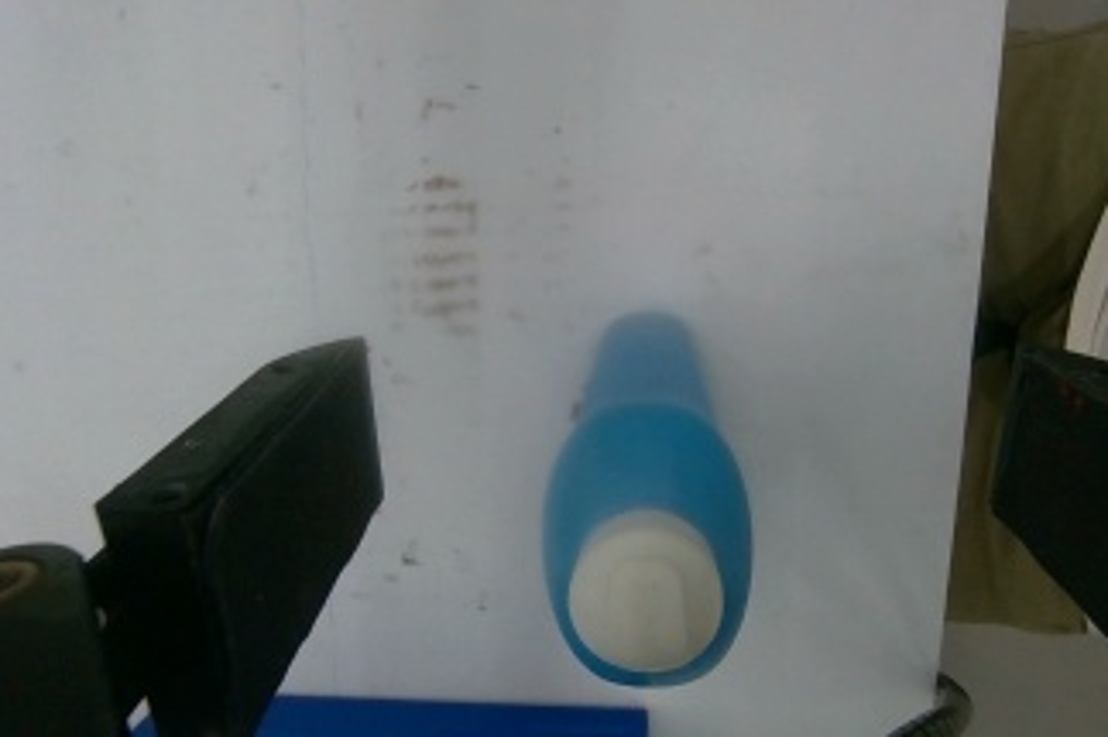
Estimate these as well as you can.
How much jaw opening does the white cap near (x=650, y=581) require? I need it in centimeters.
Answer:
Roughly 3.1 cm.
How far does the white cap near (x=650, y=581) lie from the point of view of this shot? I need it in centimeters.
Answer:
Somewhere near 14.9 cm.
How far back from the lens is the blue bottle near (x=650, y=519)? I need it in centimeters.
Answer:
I'd estimate 15.6 cm.
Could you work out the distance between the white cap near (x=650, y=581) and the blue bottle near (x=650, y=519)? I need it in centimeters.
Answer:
That's roughly 1.3 cm.
